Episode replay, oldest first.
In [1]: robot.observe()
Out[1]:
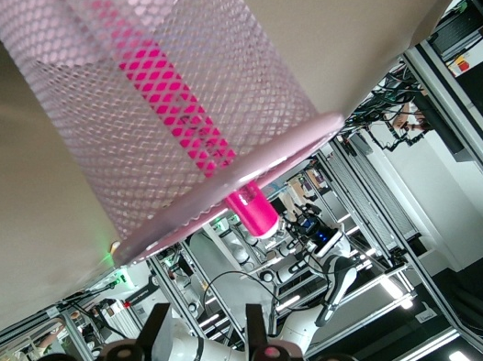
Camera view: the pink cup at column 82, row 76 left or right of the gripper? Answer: I'm going with left.
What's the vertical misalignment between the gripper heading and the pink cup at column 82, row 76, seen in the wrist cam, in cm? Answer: 9.9 cm up in the wrist view.
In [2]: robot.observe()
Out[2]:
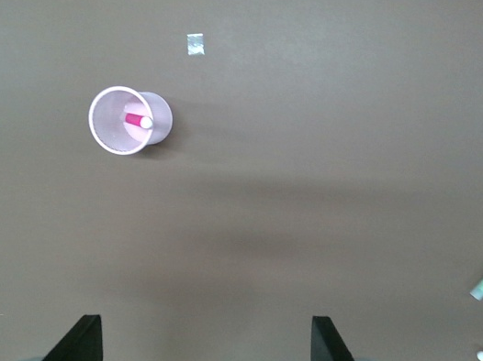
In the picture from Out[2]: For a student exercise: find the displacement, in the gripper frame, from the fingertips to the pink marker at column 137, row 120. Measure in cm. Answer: 13.4 cm left, 13.5 cm up and 39.6 cm forward in the hand's frame.
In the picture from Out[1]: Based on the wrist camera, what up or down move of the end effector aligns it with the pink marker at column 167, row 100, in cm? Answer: Roughly 9.2 cm up.
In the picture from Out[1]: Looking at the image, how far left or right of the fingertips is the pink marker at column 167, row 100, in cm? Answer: Best guess: 0.7 cm left.
